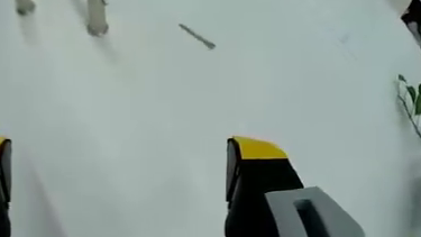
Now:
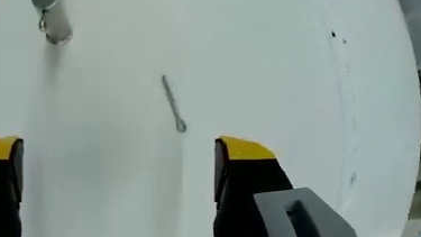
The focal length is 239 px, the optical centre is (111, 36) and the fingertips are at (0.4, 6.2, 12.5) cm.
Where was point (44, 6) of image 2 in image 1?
out of view
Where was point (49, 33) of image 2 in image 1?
[93, 28]
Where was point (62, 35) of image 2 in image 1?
[102, 30]
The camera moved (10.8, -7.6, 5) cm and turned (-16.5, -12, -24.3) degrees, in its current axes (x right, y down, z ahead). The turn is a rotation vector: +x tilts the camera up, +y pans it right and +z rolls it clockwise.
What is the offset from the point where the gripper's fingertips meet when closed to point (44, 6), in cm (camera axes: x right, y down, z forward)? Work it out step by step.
Match in image 1: out of view, so can't triangulate
Depth: about 15.2 cm
Right of the camera: about -4.4 cm
Down from the camera: about -2.0 cm
Offset = (right, down, depth) - fingertips = (-4.4, -2.0, 15.2) - (0.4, 6.2, 12.5) = (-4.8, -8.2, 2.7) cm
Between the fingers? no
